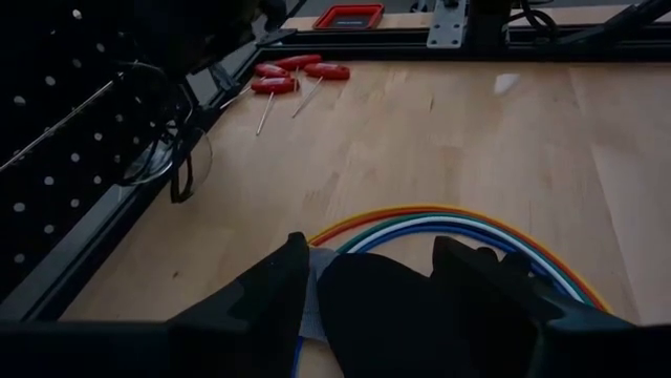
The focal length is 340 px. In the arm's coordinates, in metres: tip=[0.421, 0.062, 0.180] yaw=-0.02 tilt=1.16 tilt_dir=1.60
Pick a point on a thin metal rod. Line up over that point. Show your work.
Thin metal rod: pixel (310, 93)
Where the gripper would land: below the image
Offset right in the image ≈ -0.071 m
Offset up in the image ≈ 0.404 m
Image right, in the arm's axes = (cos(yaw), sin(yaw)) = (cos(-0.02), sin(-0.02)) = (1.000, -0.020)
Image up, in the arm's axes = (-sin(yaw), cos(yaw)) = (0.020, 1.000)
Move = offset right × image right + offset up × image up = -0.071 × (1.000, -0.020) + 0.404 × (0.020, 1.000) = (-0.063, 0.405) m
Target = tip + move = (0.421, 0.062) + (-0.063, 0.405) = (0.358, 0.467) m
Length of the move = √((-0.063)² + 0.405²) = 0.410 m
Already lined up (within 0.02 m)? 0.410 ≥ 0.02, so no
